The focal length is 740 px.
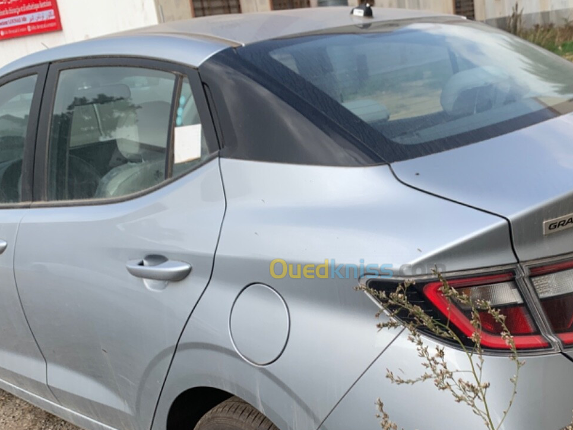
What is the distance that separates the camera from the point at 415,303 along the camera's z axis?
5.20 feet

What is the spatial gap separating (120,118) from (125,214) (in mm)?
390

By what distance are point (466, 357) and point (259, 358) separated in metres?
0.56

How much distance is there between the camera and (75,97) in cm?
275

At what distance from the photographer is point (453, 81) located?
238 cm

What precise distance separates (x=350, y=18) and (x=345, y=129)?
0.95 metres

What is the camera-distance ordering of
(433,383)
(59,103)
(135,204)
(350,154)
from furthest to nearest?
(59,103) > (135,204) > (350,154) > (433,383)

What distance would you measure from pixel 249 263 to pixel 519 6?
26.8m

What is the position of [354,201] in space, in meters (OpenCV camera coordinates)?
(0.16, -0.03, 1.79)

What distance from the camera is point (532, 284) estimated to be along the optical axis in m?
1.57

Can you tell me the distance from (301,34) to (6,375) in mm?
1888

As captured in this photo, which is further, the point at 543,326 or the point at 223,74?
the point at 223,74

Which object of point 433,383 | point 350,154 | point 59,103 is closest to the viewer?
point 433,383

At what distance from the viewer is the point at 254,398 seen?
6.28 ft

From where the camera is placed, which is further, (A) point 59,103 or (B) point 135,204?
(A) point 59,103

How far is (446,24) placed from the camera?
9.32 feet

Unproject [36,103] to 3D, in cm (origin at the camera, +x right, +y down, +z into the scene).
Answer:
(-92, -41, 288)

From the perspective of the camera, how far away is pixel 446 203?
5.45 feet

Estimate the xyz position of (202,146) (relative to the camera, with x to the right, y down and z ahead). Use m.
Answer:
(-0.24, -0.20, 2.19)

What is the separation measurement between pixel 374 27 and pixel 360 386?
1.47 m

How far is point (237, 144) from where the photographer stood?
210cm

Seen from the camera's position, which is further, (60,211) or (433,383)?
(60,211)

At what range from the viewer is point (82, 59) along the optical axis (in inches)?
108
